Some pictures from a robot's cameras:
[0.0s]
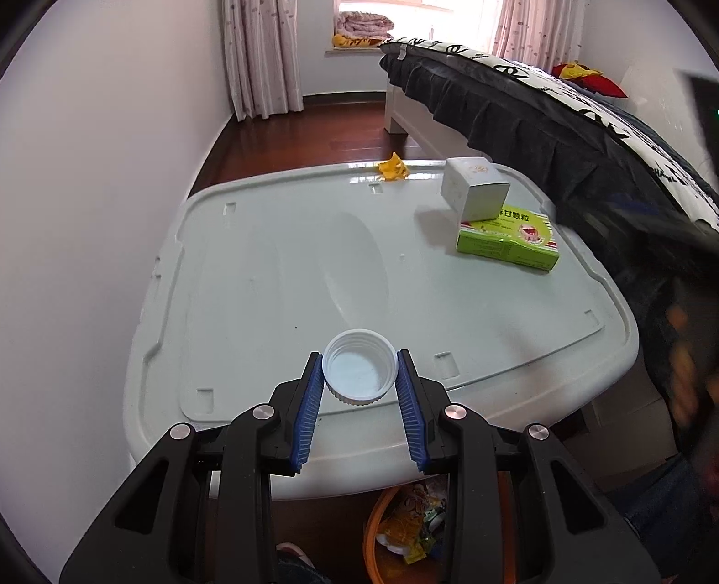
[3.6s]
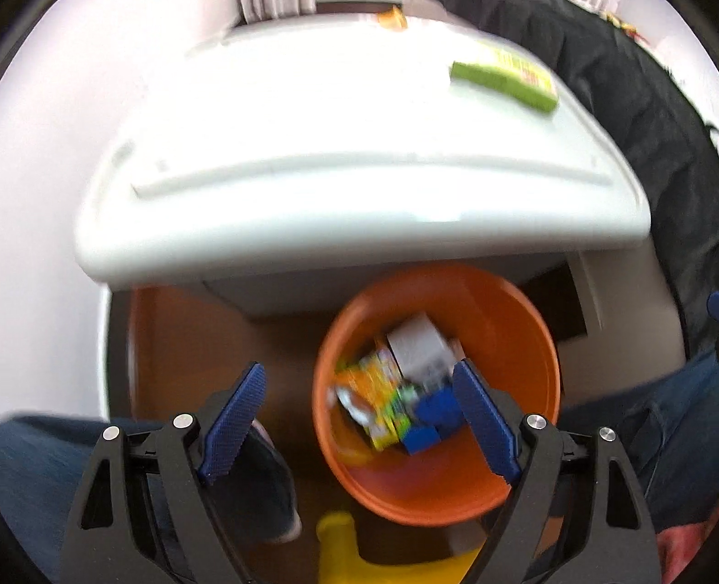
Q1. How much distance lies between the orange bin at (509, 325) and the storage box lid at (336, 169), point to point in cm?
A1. About 23.8 centimeters

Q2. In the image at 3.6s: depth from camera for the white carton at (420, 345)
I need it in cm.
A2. About 34.4 centimeters

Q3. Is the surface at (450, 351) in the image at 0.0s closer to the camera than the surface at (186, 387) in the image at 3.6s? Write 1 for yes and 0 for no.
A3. 1

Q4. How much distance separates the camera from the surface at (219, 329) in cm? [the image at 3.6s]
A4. About 49.4 centimeters

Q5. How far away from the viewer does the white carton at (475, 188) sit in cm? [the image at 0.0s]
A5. About 28.3 centimeters

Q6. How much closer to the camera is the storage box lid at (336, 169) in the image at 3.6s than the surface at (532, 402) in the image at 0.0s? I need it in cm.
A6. 3.1 centimeters

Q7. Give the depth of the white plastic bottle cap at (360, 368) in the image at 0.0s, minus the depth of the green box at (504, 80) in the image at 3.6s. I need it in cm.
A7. -11.2 centimeters

